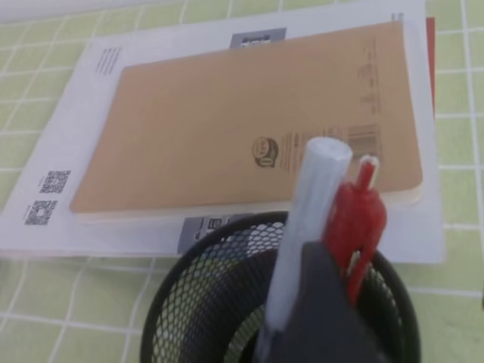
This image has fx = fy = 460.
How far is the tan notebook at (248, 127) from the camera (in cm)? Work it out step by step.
Real span: about 21.3 cm
Edge pixels: (96, 148), (411, 105)
Apparent span = sqrt((411 - 96)^2 + (148 - 105)^2) = 318 px
Depth = focal length * real span / apparent span = 460 * 21.3 / 318 = 30.8 cm
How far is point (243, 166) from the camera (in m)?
0.28
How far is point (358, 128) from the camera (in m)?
0.28
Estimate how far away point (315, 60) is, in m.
0.32
